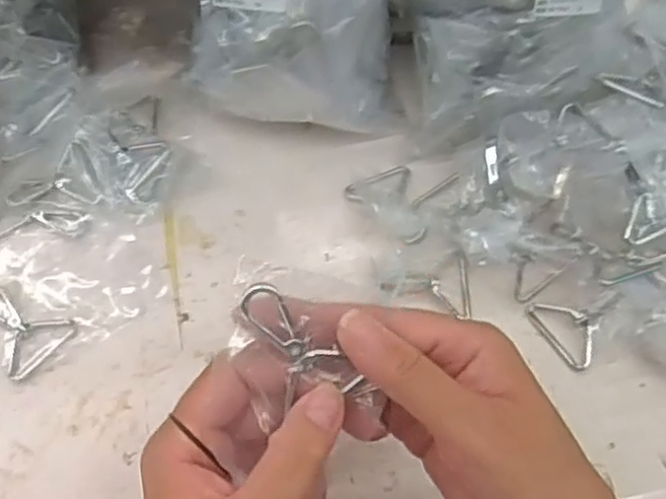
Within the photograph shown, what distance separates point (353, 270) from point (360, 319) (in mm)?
154

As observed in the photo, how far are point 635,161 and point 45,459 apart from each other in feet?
1.259

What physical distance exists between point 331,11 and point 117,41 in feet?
0.644

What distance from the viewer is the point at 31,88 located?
17.76 inches

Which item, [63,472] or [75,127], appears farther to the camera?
[75,127]

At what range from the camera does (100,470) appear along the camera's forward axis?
0.370 m

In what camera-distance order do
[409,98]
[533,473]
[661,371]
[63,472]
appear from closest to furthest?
[533,473], [63,472], [661,371], [409,98]

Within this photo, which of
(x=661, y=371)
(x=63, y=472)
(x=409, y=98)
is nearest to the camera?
(x=63, y=472)

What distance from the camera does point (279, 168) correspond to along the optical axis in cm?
47.4

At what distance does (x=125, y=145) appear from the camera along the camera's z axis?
43.9 centimetres

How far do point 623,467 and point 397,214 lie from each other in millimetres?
192

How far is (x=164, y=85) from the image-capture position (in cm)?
48.9

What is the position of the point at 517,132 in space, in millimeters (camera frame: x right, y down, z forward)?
(112, -72, 434)

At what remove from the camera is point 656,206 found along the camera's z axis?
42.1cm

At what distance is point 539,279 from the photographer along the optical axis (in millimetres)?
437

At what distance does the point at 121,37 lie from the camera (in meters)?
0.509

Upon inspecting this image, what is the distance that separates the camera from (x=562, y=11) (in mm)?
404

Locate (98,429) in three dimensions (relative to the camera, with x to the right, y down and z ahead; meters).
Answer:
(-0.135, 0.103, 0.382)

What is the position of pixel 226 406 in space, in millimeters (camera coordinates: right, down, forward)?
(-46, 68, 292)

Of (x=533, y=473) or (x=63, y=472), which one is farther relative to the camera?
(x=63, y=472)

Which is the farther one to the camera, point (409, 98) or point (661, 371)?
point (409, 98)

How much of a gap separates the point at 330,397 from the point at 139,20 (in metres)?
0.366

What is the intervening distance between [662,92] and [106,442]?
1.278 feet
